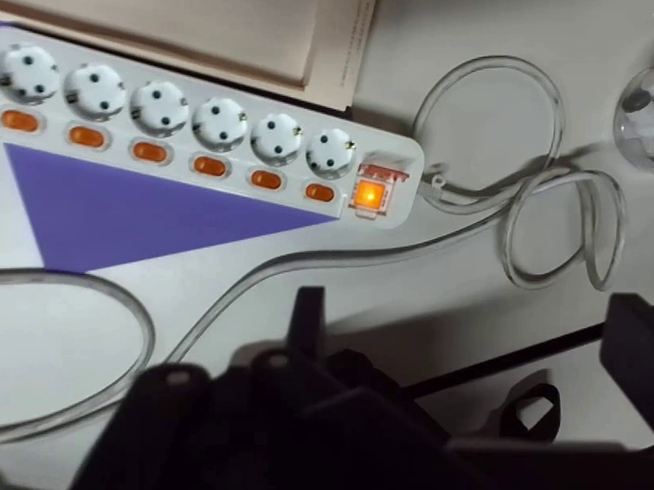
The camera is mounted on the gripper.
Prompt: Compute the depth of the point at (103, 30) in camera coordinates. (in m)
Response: Roughly 0.432 m from the viewpoint.

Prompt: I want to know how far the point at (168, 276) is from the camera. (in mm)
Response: I'd estimate 491 mm.

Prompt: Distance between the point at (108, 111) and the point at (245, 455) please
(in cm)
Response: Just about 36.6 cm.

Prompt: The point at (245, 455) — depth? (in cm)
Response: 11.7 cm.

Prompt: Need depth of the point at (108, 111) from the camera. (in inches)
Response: That's 16.8 in.

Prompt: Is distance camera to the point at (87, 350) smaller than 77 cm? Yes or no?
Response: Yes.

